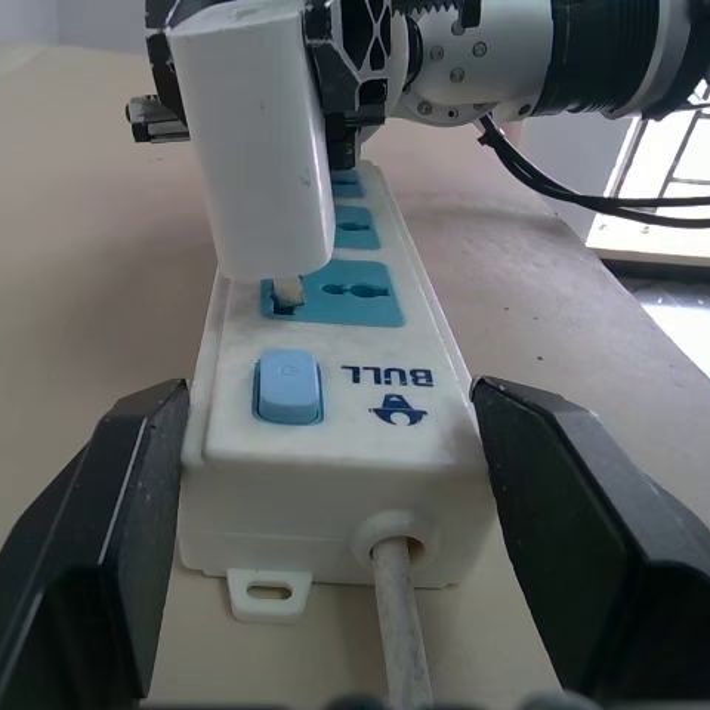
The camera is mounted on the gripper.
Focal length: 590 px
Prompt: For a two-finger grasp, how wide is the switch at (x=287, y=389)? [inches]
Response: Approx. 0.5 in

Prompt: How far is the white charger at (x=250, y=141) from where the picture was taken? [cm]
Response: Approx. 9.4 cm

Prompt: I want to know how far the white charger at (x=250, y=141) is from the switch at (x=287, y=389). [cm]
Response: Approx. 4.4 cm

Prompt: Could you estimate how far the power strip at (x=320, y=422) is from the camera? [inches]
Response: Approx. 4.1 in

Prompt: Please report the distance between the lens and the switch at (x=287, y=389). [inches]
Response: Approx. 4.2 in

